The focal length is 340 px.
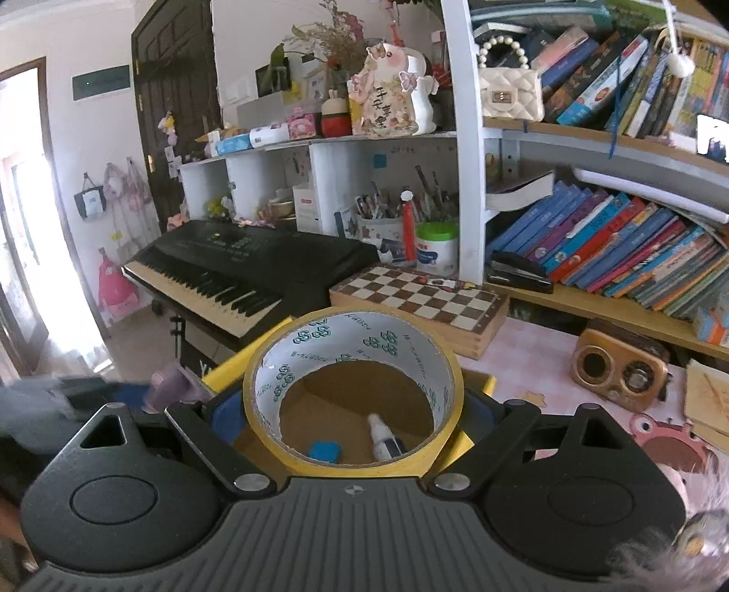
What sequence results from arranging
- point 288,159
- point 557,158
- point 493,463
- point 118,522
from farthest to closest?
point 288,159 > point 557,158 > point 493,463 > point 118,522

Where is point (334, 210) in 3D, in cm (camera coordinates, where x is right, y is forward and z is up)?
(-4.4, 85.6, 24.0)

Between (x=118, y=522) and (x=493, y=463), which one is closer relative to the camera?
(x=118, y=522)

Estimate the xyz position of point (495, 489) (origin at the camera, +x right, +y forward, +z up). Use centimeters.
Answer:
(2.6, 5.1, -3.4)

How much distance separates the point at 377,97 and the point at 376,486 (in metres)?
0.605

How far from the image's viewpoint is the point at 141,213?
2.064 m

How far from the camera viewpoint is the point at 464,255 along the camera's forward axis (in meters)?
0.564

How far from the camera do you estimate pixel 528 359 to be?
1.455 ft

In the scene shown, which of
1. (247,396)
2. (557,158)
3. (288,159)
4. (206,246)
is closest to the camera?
(247,396)

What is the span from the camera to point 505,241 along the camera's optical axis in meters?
0.583

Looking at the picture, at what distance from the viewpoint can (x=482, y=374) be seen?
10.72 inches

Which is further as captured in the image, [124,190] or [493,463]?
[124,190]

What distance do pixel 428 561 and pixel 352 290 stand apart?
1.841 ft

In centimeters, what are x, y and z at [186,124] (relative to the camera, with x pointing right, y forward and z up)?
(-87.1, 146.5, 94.4)

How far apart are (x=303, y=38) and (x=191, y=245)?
0.707 m

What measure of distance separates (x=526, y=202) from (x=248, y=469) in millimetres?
566

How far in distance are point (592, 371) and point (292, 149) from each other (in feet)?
3.605

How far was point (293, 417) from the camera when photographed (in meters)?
0.402

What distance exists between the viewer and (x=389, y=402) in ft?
1.148

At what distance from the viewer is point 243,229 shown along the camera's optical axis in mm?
968

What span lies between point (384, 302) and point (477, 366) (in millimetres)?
180

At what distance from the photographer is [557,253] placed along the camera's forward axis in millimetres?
525

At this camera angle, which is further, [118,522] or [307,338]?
[307,338]
